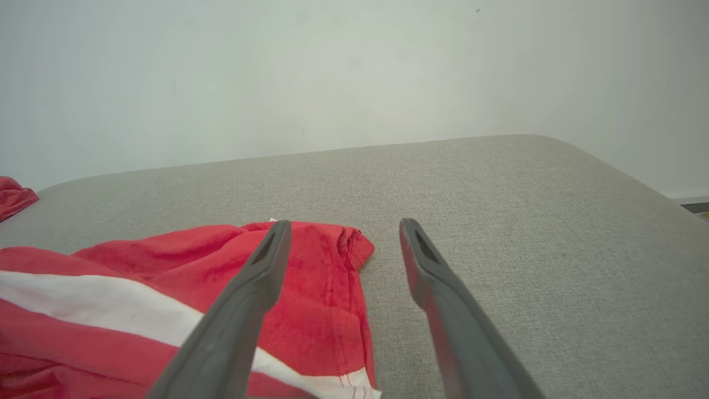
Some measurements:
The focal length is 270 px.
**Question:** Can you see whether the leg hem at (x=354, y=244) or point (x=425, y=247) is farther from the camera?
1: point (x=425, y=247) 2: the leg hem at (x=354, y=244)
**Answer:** 2

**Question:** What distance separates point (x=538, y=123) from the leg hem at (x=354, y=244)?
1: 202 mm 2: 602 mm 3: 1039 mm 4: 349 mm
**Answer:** 2

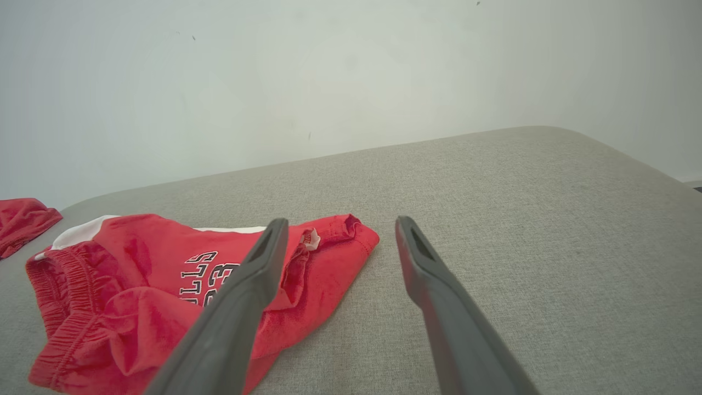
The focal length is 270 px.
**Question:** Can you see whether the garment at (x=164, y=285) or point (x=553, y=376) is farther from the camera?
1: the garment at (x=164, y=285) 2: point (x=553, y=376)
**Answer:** 1

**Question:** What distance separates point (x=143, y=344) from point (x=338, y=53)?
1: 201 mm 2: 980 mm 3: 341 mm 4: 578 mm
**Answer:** 4

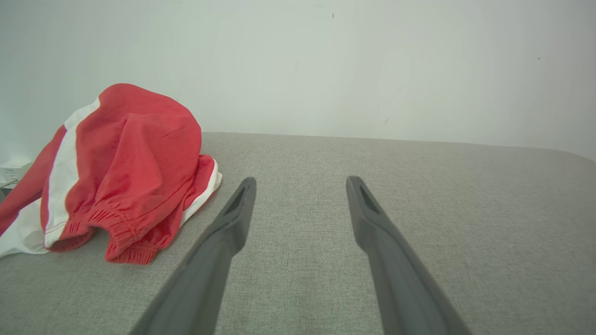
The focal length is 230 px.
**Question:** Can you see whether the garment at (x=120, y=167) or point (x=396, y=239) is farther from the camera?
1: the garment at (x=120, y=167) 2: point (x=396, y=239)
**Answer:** 1

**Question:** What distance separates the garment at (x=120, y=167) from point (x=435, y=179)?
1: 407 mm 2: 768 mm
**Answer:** 1

